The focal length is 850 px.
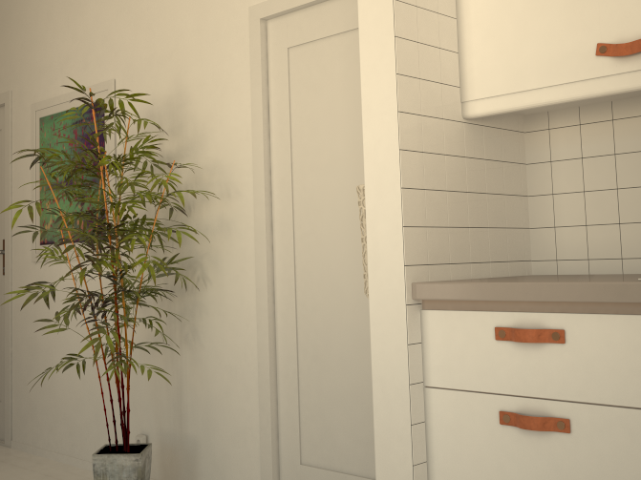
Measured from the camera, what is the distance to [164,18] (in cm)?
380

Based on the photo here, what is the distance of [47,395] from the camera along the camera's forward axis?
450cm

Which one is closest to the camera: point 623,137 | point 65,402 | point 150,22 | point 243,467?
point 623,137

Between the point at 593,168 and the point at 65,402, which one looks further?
the point at 65,402

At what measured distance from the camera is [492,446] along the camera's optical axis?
2003 mm

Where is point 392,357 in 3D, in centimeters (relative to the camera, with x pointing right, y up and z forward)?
(18, -29, 214)

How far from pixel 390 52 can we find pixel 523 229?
0.73m

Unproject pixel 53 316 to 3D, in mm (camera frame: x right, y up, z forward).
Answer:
(-1415, -404, 4463)

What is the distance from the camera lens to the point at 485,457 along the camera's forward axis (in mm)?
2015

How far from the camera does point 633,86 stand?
1.99 meters

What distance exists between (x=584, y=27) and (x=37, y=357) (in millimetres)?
3510

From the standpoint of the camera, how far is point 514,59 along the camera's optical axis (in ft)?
7.22

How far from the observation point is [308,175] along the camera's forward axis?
3.23m

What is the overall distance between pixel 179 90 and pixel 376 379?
2011 mm

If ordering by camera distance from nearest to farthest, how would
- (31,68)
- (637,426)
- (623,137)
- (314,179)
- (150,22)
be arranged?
(637,426)
(623,137)
(314,179)
(150,22)
(31,68)

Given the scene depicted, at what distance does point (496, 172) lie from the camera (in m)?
2.43

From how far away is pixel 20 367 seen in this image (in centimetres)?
470

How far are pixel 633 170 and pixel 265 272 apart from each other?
1.49 m

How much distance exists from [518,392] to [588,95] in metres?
0.73

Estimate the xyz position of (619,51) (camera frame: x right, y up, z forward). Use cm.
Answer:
(70, 44, 199)

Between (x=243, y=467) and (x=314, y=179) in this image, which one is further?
(x=243, y=467)

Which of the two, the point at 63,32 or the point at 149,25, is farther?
the point at 63,32

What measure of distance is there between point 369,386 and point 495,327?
1.11 meters
